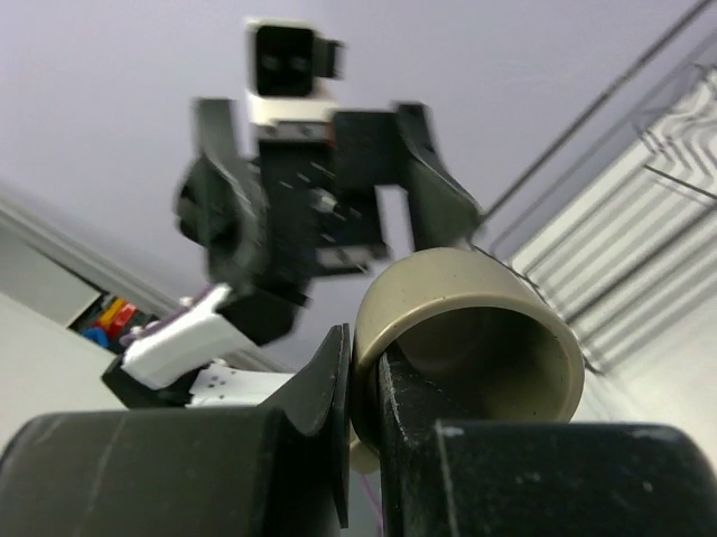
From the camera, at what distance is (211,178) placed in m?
0.218

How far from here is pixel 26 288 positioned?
8.565 ft

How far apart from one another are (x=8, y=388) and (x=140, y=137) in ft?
7.462

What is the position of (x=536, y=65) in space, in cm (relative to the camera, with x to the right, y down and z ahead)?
(22.7, -28.3, 58.7)

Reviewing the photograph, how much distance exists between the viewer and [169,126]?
61.7 centimetres

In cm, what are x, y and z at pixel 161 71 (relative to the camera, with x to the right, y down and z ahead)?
(-27.4, -27.3, 58.2)

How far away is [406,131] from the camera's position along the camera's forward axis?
25.4cm

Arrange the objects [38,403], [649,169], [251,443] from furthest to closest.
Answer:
[38,403] → [649,169] → [251,443]

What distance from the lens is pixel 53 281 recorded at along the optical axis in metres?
2.764

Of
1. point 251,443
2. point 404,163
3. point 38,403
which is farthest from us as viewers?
point 38,403

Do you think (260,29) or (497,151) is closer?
(260,29)

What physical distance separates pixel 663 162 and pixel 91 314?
3.196 metres

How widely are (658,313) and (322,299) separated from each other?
1.622 feet

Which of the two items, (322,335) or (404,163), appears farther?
(322,335)

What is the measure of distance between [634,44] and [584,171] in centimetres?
17.2

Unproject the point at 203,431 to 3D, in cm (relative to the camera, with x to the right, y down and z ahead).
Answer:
(-1.4, 1.3, 3.6)

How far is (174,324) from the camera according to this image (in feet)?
1.431

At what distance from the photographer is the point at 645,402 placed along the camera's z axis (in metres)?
0.380

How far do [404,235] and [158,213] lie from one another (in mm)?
385

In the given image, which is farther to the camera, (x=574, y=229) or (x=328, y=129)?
(x=574, y=229)

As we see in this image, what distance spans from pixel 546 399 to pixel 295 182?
0.184 meters

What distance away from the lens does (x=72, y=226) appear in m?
0.686

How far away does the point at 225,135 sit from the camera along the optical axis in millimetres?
225
